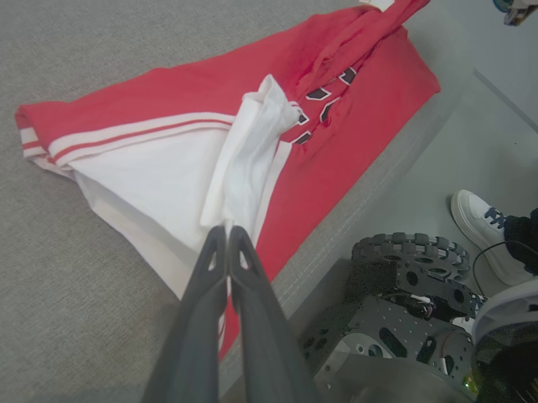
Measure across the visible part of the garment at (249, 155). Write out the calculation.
Physical size ≈ 18.2 cm
Opposite edges: (219, 56), (283, 264)
Size in the image = √((283 − 219)² + (264 − 56)²) = 218 px
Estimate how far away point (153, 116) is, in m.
0.178
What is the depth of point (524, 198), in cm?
88.0
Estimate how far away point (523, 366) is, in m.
0.201
